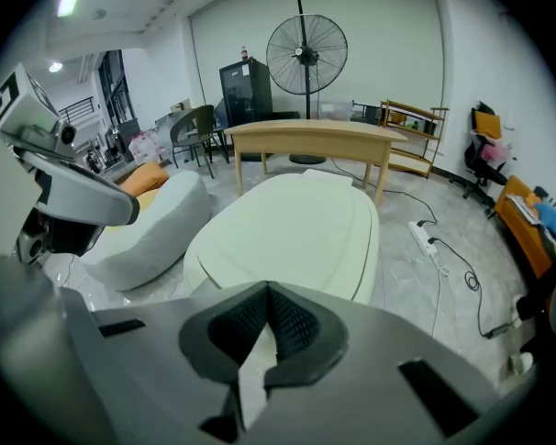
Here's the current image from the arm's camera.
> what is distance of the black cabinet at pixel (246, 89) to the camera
About 97.3 centimeters
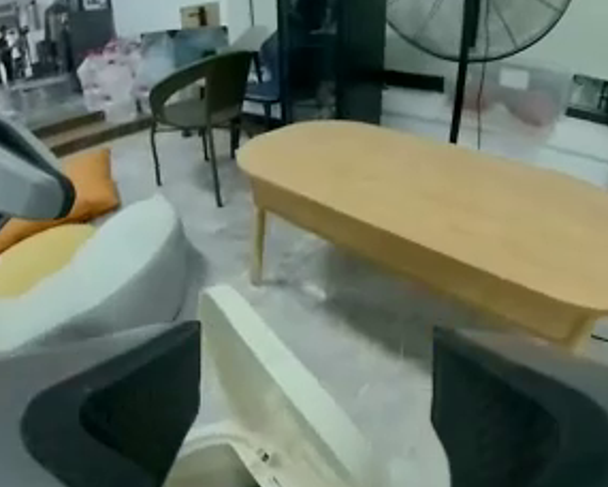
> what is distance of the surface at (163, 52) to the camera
About 198.7 centimeters
